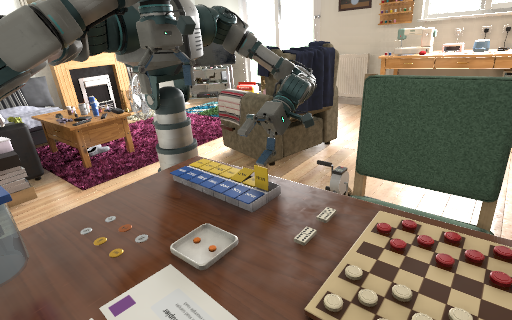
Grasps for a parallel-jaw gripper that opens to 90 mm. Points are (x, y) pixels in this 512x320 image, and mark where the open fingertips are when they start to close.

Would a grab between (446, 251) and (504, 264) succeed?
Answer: Yes

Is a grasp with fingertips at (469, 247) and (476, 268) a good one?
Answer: Yes

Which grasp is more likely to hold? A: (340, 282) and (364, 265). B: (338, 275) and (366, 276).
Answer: A

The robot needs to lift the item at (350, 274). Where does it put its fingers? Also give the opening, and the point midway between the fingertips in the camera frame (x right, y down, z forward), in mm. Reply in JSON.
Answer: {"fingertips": [[341, 279], [364, 269]], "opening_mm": 40, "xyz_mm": [138, 162, 433]}

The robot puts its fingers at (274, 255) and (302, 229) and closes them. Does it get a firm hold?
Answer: No

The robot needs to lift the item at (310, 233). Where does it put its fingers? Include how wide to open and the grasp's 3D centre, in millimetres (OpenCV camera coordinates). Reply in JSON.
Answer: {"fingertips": [[296, 232], [317, 240]], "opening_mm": 43, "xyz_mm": [89, 135, 537]}

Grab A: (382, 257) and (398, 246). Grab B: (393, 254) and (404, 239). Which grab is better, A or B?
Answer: B

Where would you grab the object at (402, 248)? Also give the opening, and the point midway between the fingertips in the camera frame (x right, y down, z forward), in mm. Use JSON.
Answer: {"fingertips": [[397, 259], [398, 235]], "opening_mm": 63, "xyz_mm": [223, 136, 481]}

